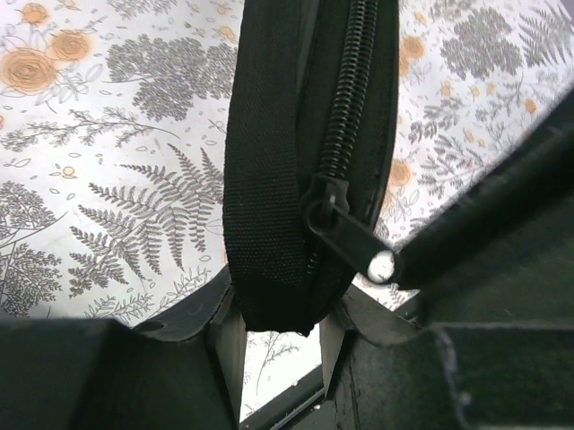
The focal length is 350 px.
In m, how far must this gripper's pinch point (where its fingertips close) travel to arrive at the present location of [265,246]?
0.07

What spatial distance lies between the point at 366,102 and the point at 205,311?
6.5 cm

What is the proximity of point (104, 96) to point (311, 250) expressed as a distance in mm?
293

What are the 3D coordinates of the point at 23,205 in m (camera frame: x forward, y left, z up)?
(0.262, 0.201, 0.010)

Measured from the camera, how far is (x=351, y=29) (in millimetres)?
88

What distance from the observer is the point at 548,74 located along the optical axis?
493 mm

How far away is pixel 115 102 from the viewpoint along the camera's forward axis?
30.1cm

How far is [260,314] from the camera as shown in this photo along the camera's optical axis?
0.308 ft

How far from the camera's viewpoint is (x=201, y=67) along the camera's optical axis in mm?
333

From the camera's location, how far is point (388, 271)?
0.08 m

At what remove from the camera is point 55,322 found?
0.03 m

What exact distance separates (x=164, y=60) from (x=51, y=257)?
198 millimetres

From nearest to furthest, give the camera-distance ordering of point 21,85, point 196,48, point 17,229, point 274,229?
point 274,229 < point 17,229 < point 21,85 < point 196,48

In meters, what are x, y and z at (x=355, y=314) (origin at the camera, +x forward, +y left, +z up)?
(0.086, -0.016, -0.024)

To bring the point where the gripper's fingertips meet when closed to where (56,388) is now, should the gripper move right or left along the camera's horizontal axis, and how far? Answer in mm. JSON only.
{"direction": "left", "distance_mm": 19}

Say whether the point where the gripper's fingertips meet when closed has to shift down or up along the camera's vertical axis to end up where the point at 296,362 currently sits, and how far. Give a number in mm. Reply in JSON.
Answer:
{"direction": "down", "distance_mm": 104}

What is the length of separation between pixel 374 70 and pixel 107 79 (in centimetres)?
29.4

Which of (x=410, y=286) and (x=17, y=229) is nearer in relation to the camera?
(x=410, y=286)

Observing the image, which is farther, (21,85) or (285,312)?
(21,85)

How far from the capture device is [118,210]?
0.925 ft

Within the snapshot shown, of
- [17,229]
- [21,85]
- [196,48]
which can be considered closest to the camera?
[17,229]

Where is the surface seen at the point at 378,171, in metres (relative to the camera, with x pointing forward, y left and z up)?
(0.086, -0.022, 0.011)

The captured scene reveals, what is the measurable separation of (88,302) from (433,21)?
500 mm

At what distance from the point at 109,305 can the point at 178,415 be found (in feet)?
0.77

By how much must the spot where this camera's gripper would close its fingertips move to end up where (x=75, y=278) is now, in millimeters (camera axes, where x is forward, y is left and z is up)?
(113, 159, -26)

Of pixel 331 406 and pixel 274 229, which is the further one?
pixel 331 406

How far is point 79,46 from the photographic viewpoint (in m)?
0.30
